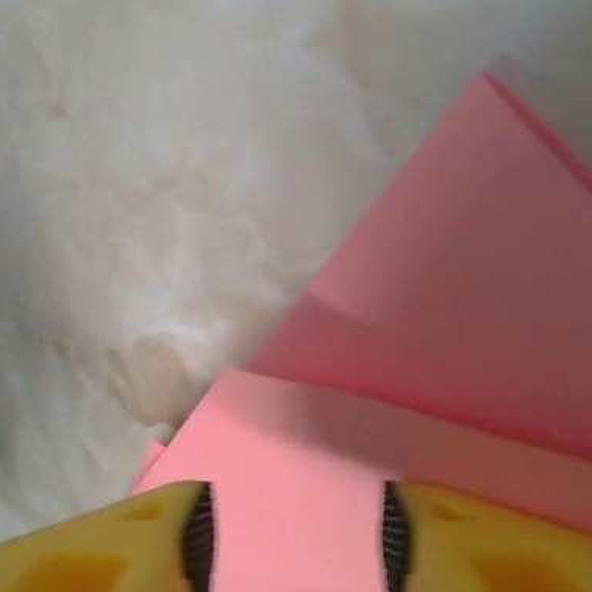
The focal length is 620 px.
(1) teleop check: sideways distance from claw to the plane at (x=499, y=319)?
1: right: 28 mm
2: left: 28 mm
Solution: 1
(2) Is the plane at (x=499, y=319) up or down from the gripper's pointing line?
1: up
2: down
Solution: 1
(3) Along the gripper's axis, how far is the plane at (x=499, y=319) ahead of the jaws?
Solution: 6 mm.
